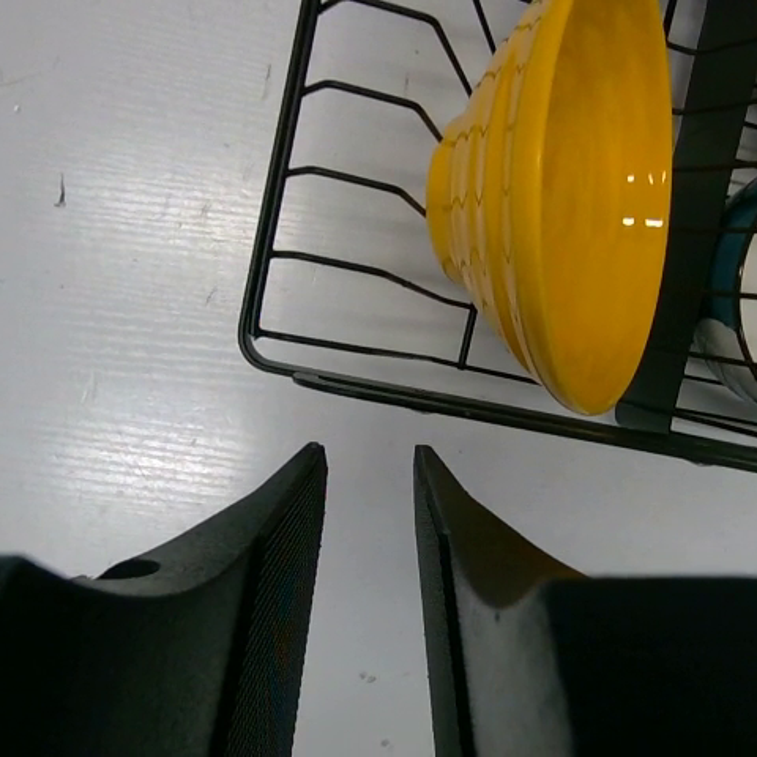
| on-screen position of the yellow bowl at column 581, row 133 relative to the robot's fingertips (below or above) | above |
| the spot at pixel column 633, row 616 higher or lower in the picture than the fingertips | lower |
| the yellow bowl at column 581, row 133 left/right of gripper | right |
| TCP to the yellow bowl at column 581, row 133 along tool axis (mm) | 98 |
